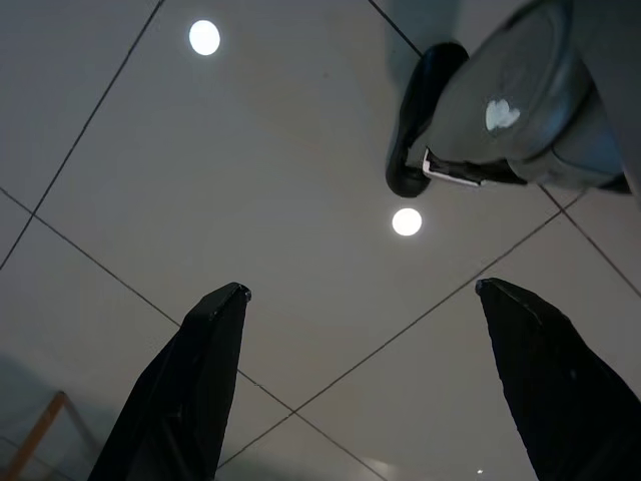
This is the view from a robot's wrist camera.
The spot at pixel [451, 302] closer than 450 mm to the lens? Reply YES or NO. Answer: NO
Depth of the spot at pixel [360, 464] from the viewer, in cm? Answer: 82.6 cm
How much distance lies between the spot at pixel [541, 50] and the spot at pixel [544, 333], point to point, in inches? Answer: 5.9 in
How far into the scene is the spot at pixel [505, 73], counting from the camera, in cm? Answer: 20.4 cm
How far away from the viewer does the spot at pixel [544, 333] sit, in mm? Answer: 79 mm
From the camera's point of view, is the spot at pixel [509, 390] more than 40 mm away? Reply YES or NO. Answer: YES
